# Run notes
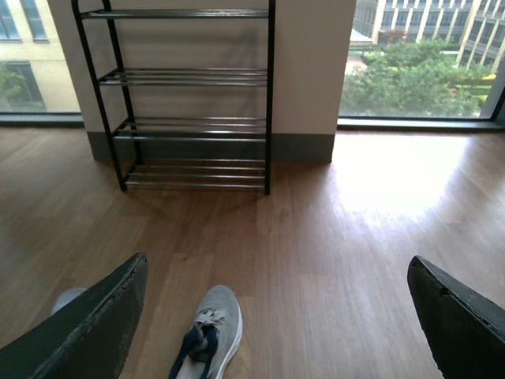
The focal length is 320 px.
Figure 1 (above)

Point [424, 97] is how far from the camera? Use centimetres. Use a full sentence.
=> In camera coordinates, point [424, 97] has a depth of 148.3 centimeters.
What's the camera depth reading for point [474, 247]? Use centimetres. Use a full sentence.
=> Seen from the camera, point [474, 247] lies at a depth of 82.2 centimeters.
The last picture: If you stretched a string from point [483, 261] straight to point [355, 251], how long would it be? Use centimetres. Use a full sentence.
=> The actual distance between point [483, 261] and point [355, 251] is close to 31.6 centimeters.
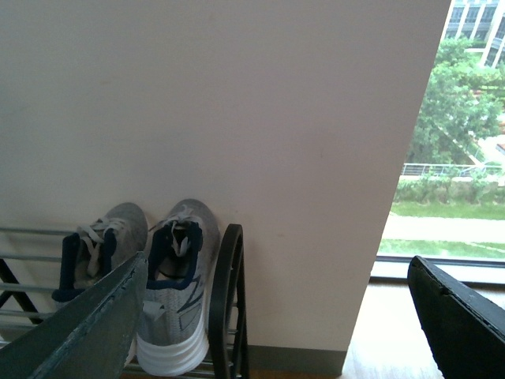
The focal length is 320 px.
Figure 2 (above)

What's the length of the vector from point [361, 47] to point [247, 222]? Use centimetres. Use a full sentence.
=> Between point [361, 47] and point [247, 222], the distance is 30.9 centimeters.
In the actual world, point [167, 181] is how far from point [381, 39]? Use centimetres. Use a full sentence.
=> The 3D distance between point [167, 181] and point [381, 39] comes to 36.2 centimeters.
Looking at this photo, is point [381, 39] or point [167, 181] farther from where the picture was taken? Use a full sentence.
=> Out of point [381, 39] and point [167, 181], the one further from the camera is point [167, 181].
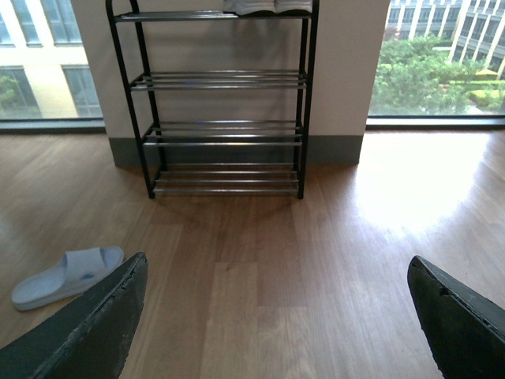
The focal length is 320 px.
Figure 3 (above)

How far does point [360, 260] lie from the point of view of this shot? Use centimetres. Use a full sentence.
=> In this image, the depth of point [360, 260] is roughly 78.6 centimeters.
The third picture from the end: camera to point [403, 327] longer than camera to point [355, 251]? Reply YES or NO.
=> NO
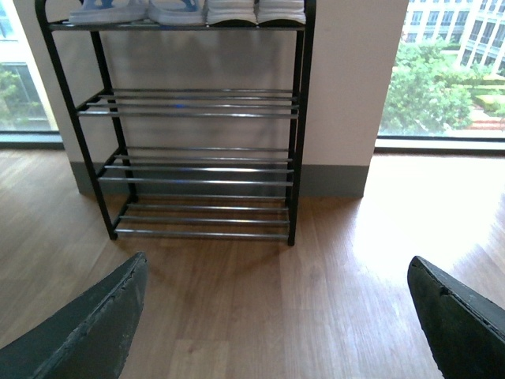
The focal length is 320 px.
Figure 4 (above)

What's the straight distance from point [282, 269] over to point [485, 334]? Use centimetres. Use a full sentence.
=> Point [485, 334] lies at a distance from point [282, 269] of about 71.8 centimeters.
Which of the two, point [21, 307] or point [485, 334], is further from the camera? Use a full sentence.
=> Out of point [21, 307] and point [485, 334], the one further from the camera is point [21, 307].
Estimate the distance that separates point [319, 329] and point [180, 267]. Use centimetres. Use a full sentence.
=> A straight line from point [319, 329] to point [180, 267] would be 35.5 centimeters long.
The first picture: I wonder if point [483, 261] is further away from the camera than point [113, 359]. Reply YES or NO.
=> YES
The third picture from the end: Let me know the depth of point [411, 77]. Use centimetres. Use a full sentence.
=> Along the camera's viewing axis, point [411, 77] is 40.4 centimeters out.
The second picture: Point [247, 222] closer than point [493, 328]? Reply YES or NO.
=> NO
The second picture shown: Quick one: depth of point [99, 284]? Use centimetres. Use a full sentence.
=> Relative to the camera, point [99, 284] sits at a depth of 8.1 centimeters.
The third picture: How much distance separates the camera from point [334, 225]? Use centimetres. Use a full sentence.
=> From where the picture was taken, point [334, 225] is about 90.1 centimeters away.
